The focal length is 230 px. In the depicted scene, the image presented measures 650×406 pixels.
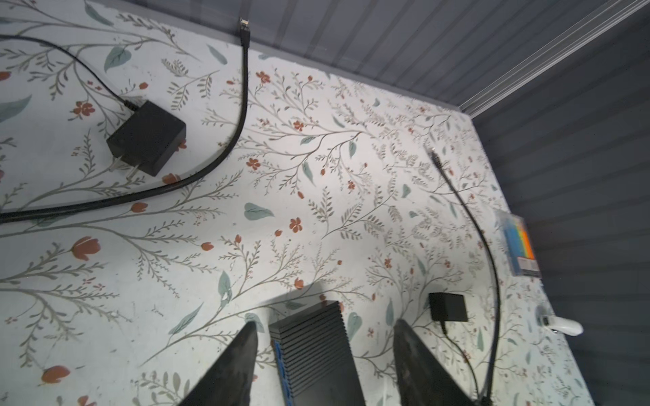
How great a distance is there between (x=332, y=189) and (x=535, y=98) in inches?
24.40

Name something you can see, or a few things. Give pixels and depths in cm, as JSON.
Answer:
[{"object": "switch", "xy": [309, 344], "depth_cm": 20.5}]

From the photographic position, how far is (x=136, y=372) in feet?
0.531

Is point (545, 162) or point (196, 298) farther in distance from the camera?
point (545, 162)

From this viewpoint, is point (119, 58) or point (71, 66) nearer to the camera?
point (71, 66)

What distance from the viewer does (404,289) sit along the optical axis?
31.7cm

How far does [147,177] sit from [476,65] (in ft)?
2.184

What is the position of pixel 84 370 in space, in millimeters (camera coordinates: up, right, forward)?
(-103, -159, 150)

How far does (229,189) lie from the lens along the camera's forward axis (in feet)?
0.777

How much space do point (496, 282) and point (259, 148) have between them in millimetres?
482

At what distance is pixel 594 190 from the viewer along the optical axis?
0.494 meters

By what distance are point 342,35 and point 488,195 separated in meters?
0.470

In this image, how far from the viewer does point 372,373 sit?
254 mm

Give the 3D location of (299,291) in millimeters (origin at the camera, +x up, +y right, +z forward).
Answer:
(-88, -28, 241)

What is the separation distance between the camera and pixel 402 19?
0.377m

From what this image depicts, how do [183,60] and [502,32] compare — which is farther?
[502,32]

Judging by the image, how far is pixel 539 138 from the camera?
56.5cm

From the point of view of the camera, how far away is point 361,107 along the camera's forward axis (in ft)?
1.320
